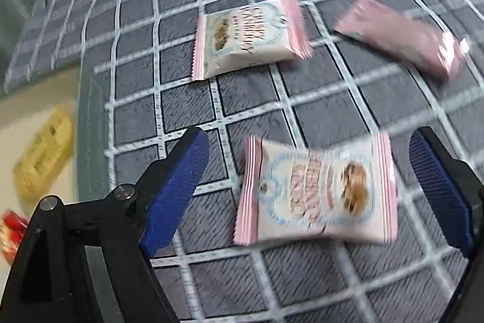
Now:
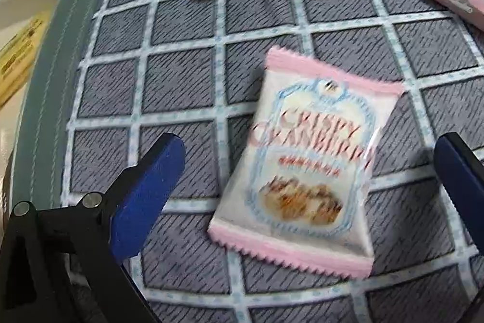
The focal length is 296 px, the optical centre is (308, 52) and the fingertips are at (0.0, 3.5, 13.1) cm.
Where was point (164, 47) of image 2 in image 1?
[177, 133]
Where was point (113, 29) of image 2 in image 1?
[127, 120]
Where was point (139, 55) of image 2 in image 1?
[157, 142]
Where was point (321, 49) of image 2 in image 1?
[301, 119]
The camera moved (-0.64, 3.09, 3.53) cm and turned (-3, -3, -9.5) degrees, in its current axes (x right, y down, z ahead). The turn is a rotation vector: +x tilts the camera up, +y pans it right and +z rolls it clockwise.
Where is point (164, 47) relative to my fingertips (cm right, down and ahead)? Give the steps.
In image 1: (177, 133)
Lens distortion: too large to triangulate
Depth ≈ 13.9 cm
Right of the camera ≈ -7.4 cm
Down from the camera ≈ -0.2 cm
Offset = (right, down, depth) - fingertips = (-7.4, -0.2, 13.9) - (0.0, 3.5, 13.1) = (-7.4, -3.7, 0.8) cm
Is that point where the fingertips would close? no
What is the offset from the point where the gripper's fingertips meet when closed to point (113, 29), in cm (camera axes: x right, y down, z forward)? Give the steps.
In image 1: (127, 120)
Lens distortion: too large to triangulate
Depth ≈ 14.7 cm
Right of the camera ≈ -11.5 cm
Down from the camera ≈ -1.3 cm
Offset = (right, down, depth) - fingertips = (-11.5, -1.3, 14.7) - (0.0, 3.5, 13.1) = (-11.5, -4.8, 1.6) cm
Is that point where the fingertips would close? no
